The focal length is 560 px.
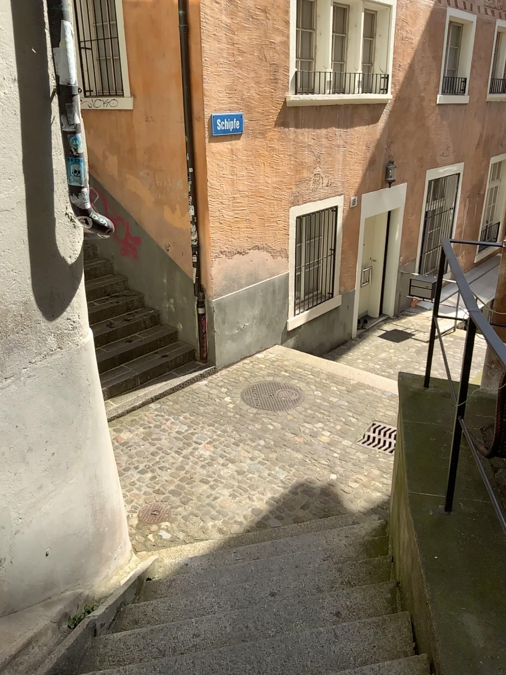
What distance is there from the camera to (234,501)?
15.6 feet

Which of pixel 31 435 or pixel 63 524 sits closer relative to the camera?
pixel 31 435

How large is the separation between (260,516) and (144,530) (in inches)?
35.2

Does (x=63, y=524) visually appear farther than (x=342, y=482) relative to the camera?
No

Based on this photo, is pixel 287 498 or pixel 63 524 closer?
pixel 63 524

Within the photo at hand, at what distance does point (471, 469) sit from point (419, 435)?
0.34 m

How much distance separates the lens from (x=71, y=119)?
2.12 meters

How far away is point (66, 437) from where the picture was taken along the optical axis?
8.41 feet

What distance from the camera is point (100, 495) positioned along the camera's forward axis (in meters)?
2.87

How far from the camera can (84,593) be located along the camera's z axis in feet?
9.30

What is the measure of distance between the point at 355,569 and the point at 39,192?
93.2 inches

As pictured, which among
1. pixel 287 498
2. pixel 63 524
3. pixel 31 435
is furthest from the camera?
pixel 287 498

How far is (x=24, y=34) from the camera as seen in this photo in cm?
193

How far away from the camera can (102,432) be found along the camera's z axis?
2.88m

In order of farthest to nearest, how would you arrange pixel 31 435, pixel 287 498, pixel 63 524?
1. pixel 287 498
2. pixel 63 524
3. pixel 31 435

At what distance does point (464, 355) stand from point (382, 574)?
4.21ft

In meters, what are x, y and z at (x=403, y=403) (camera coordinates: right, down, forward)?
(0.87, 0.39, 3.26)

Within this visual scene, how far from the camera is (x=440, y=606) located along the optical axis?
1.94 m

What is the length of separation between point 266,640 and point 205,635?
0.33 m

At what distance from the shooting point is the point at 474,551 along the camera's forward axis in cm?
219

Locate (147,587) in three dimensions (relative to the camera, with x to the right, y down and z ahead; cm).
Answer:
(-60, 143, 318)

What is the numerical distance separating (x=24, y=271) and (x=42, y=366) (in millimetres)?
427

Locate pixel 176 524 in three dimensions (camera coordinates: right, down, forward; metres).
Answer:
(-0.59, 1.45, 4.31)
